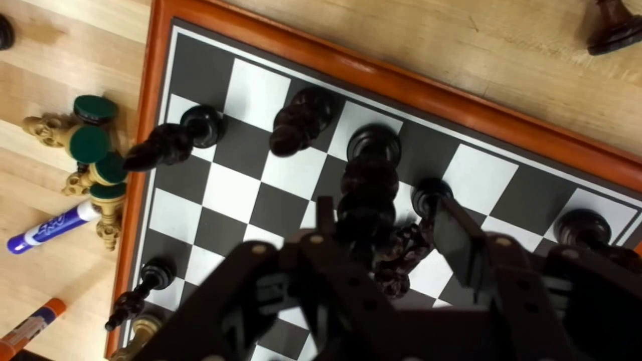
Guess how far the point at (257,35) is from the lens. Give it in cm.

That's 23.9 centimeters.

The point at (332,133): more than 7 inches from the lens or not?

Yes.

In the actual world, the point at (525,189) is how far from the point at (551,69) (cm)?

About 7.8 centimeters, straight-line.

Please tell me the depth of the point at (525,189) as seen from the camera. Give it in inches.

9.6 inches from the camera.

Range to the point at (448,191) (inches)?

It's about 9.7 inches away.

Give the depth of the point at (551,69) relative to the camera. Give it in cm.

Looks like 23.2 centimeters.

